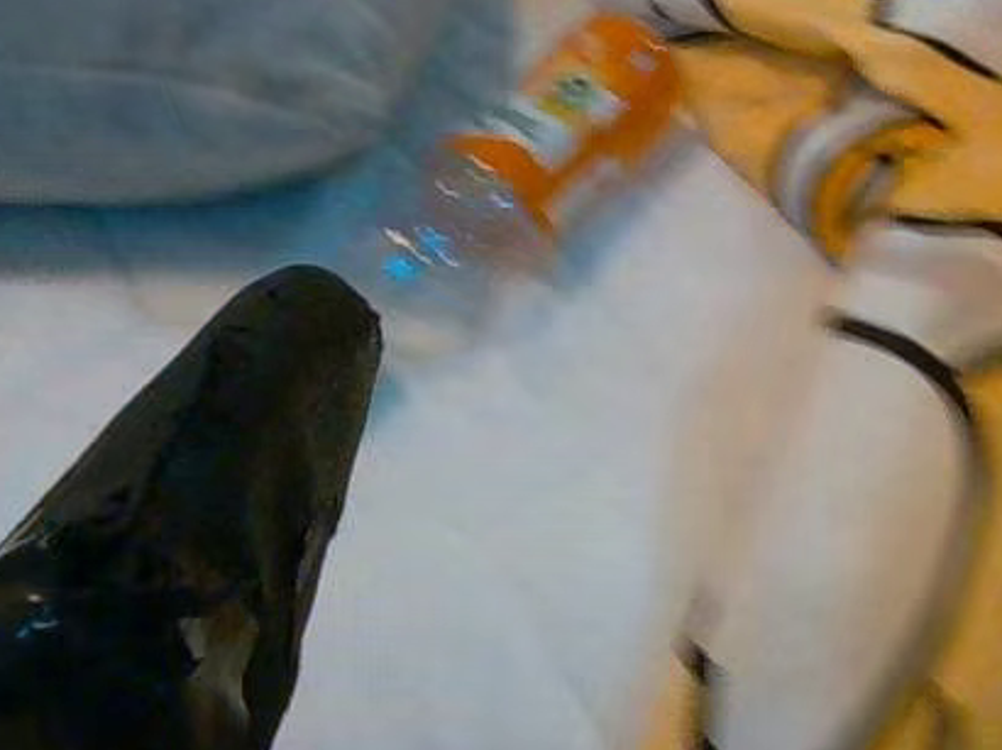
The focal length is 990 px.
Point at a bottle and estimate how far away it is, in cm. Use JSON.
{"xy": [590, 113], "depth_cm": 34.6}
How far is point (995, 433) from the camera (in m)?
0.225
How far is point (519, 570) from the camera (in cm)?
28.2
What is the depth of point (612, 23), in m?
0.369
